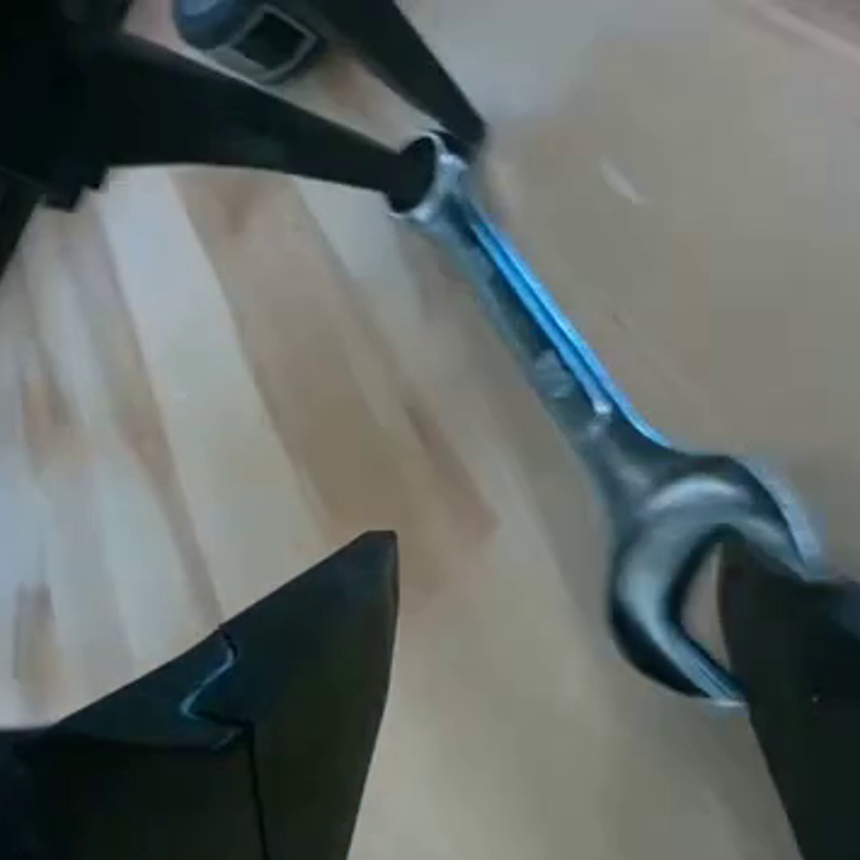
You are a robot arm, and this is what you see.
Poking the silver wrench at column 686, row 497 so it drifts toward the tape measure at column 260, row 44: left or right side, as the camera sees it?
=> right
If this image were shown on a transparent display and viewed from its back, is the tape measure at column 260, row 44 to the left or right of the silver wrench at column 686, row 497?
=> right
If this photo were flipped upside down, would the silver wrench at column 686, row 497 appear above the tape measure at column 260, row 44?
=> yes
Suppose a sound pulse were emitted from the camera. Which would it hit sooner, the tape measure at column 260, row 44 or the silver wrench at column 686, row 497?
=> the silver wrench
